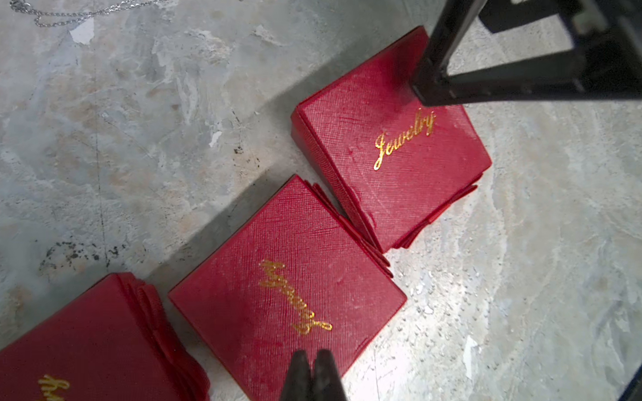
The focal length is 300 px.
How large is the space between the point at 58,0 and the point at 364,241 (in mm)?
251

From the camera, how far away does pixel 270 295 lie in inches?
5.72

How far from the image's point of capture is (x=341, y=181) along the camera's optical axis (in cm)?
15.8

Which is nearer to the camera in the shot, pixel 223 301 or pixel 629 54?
pixel 629 54

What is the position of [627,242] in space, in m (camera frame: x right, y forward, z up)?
(0.216, 0.220, -0.028)

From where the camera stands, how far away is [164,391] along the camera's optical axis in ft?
0.43

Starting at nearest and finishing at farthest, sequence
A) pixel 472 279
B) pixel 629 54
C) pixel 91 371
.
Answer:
1. pixel 629 54
2. pixel 91 371
3. pixel 472 279

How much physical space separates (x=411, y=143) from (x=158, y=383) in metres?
0.17

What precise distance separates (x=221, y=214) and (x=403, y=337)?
0.13 m

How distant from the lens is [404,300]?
15.5 cm

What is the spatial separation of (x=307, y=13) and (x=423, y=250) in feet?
0.58

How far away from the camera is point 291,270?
0.488 feet

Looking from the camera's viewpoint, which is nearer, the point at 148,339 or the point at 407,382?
the point at 148,339

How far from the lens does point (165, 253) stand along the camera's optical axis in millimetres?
174

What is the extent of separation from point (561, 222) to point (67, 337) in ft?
0.97

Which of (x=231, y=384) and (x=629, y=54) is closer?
(x=629, y=54)

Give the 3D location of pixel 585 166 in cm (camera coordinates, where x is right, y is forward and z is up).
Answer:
(19.4, 22.6, 2.3)

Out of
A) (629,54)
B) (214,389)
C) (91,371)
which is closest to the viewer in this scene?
(629,54)

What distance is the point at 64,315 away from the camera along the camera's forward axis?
0.428ft

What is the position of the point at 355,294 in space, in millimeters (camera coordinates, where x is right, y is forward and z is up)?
(17, 151, -44)

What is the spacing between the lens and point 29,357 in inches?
4.93

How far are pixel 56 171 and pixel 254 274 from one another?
0.14 meters

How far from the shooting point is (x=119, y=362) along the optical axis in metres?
0.13
